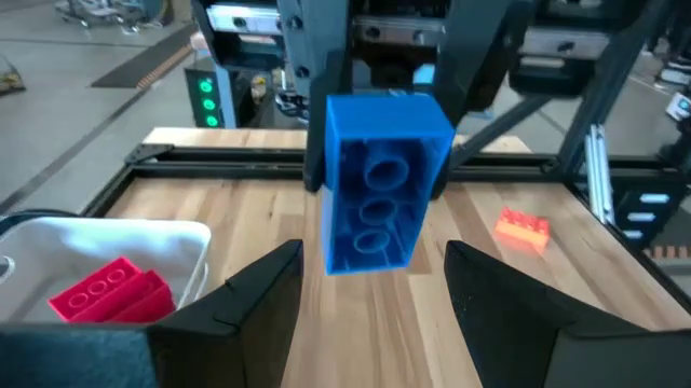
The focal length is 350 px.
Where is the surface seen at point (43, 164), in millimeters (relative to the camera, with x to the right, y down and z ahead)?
(-1875, -203, 2133)

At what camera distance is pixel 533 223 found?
0.48 meters

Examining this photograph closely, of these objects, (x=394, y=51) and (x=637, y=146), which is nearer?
(x=394, y=51)

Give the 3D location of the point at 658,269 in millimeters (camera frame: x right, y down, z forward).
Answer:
(401, 94, 447)

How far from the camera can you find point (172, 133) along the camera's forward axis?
680 millimetres

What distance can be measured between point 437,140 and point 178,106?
3.25 m

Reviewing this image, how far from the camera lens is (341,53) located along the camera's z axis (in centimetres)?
13.2

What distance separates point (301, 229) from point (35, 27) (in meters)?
6.01

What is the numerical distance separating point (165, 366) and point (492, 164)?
659 mm

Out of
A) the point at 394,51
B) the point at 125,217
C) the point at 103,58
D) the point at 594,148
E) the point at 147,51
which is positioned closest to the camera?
the point at 394,51

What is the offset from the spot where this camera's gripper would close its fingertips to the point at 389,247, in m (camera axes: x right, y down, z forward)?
(0.004, -0.001, 0.014)

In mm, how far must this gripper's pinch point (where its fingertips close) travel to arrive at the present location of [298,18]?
101

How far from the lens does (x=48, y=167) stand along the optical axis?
2.10m

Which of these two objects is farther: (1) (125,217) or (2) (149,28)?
(2) (149,28)

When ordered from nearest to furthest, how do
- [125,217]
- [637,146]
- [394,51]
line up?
[394,51], [125,217], [637,146]

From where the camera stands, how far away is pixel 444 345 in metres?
0.35

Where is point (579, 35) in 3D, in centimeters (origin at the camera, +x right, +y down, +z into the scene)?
(9.2, -6.5, 13.8)

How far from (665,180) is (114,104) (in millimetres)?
3464

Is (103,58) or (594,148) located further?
(103,58)

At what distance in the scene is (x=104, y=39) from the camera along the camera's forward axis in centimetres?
434.8

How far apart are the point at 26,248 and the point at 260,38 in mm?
356

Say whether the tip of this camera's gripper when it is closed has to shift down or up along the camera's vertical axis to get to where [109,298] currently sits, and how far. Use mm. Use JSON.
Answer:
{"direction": "down", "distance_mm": 69}

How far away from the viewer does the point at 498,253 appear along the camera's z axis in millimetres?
460

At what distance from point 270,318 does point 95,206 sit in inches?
20.64

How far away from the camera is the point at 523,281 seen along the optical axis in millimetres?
79

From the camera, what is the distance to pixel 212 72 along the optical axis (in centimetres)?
216.0

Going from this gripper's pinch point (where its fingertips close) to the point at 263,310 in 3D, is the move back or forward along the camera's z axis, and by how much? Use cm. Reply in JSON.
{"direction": "back", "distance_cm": 4.2}
